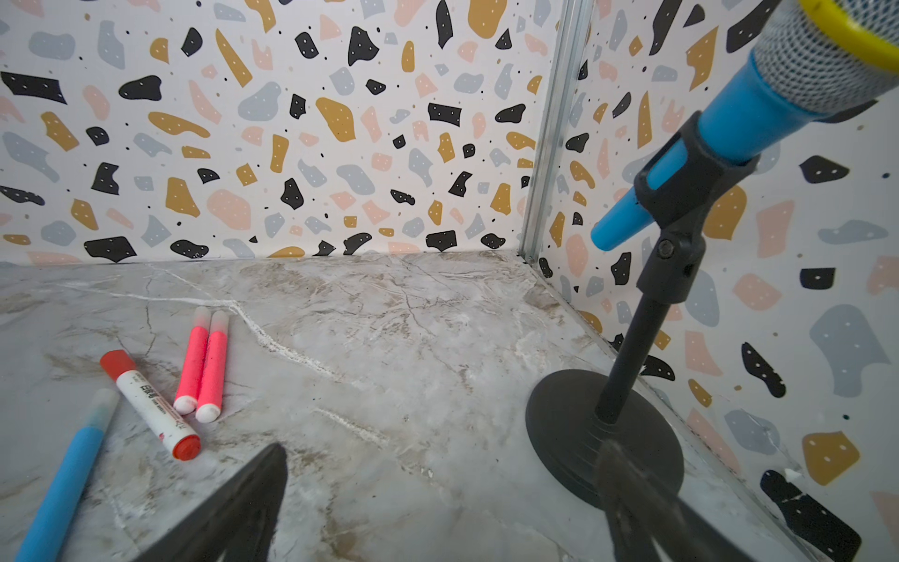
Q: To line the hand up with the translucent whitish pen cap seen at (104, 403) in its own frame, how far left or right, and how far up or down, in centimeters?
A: 25.9 cm left, then 9.8 cm down
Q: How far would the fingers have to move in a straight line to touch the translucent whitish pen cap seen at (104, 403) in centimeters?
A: 29.8 cm
